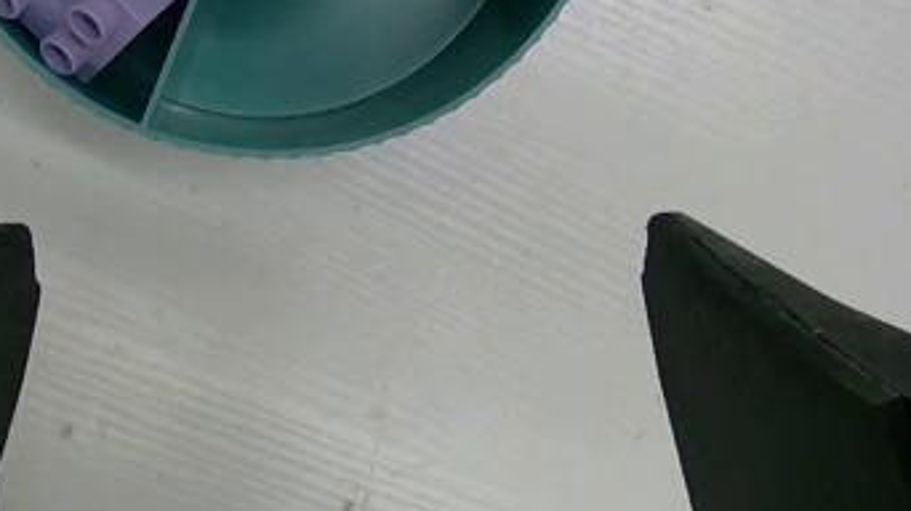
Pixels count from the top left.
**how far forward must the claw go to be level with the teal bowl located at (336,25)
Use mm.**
120

